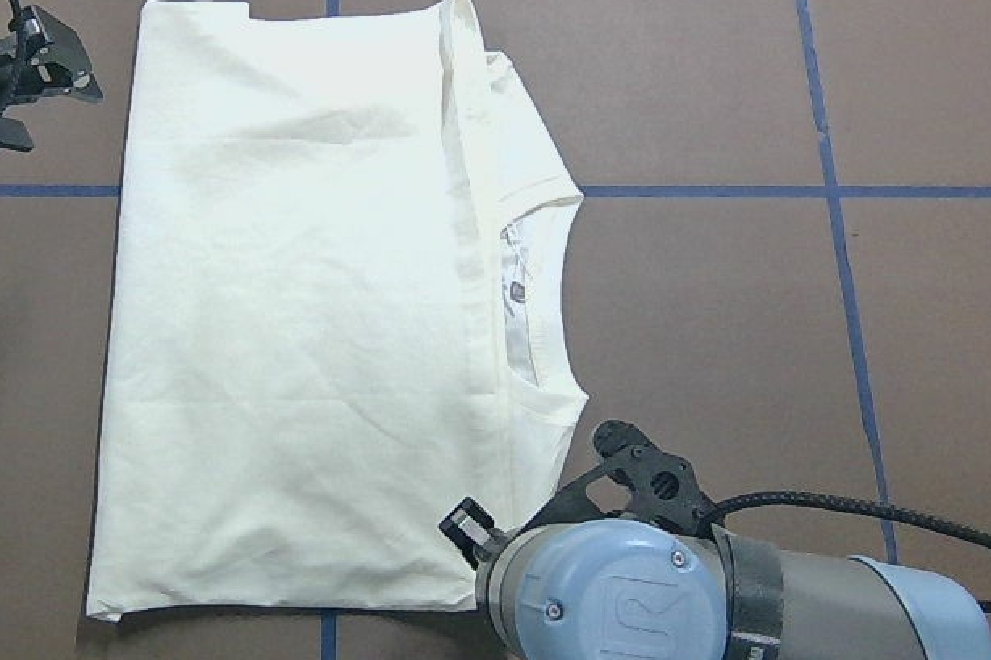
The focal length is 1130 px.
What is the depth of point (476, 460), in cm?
81.7
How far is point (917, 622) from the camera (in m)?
0.461
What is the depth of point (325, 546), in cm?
78.6
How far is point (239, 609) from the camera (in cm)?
78.5
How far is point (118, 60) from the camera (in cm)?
93.7
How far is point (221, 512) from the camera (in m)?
0.788
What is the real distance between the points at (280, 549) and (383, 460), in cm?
9.7
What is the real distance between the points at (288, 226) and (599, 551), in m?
0.488
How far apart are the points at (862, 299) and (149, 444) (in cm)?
54.9
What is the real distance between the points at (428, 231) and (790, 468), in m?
0.321
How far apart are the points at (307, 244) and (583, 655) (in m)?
0.491
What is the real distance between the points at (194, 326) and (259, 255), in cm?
7.5
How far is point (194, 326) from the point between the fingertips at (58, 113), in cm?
18.3
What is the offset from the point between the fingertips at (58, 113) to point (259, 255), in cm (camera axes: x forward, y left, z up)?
10.2, -12.6, -9.0
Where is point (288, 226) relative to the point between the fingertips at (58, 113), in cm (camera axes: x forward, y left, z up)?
11.4, -14.8, -6.6
